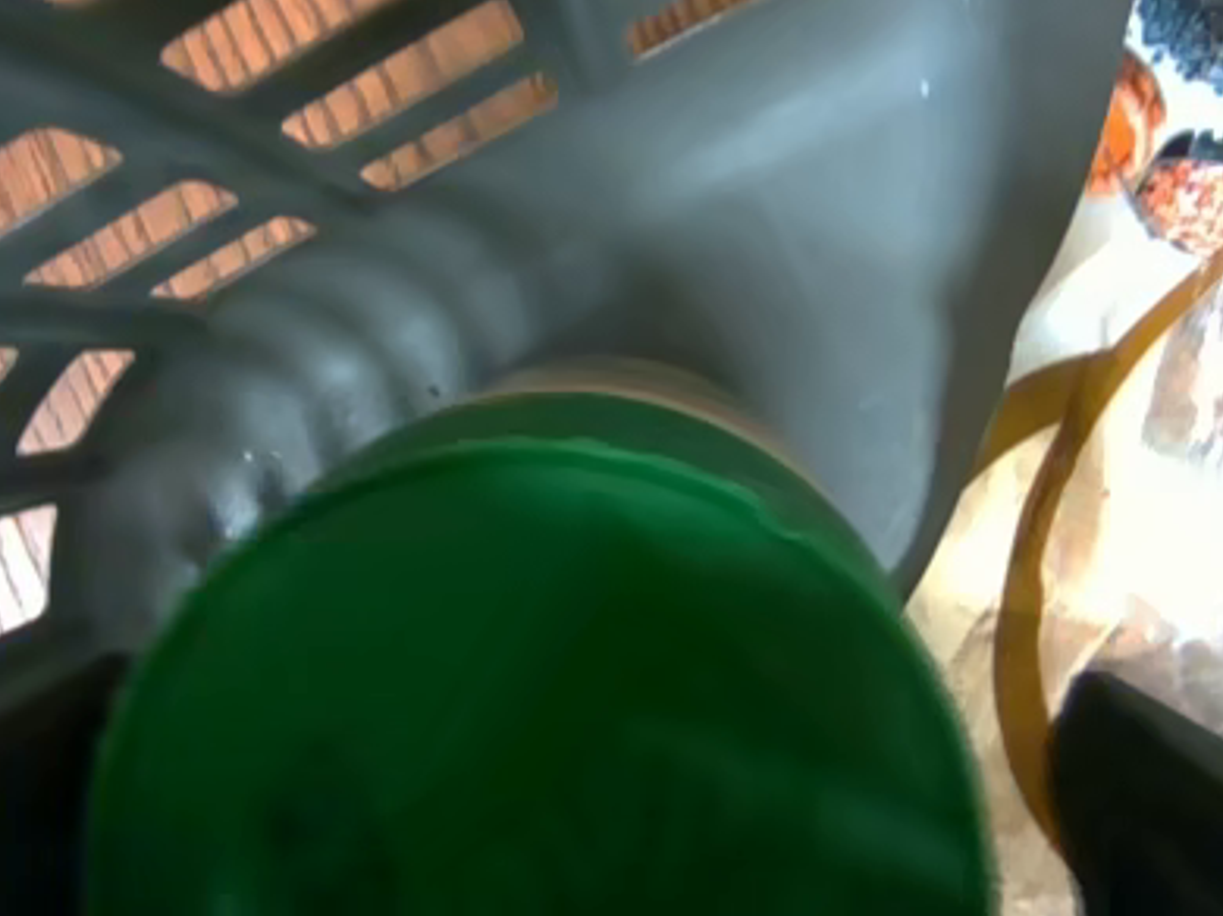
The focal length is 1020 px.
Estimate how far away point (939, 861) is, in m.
0.073
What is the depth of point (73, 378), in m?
0.132
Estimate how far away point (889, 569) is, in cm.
15.5
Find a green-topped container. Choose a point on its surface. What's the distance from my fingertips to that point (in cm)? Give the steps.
Where the fingertips would meet: pixel (602, 718), depth ≈ 9.5 cm
Green-topped container: pixel (540, 688), depth ≈ 7.4 cm
Forward = object depth - fingertip depth = 7.4 - 9.5 = -2.1 cm
Right of the fingertips ≈ -0.4 cm
Down from the fingertips ≈ -1.0 cm
Total distance = sqrt(forward^2 + right^2 + down^2) = sqrt((-2.1)^2 + (-0.4)^2 + (-1.0)^2) = 2.4 cm
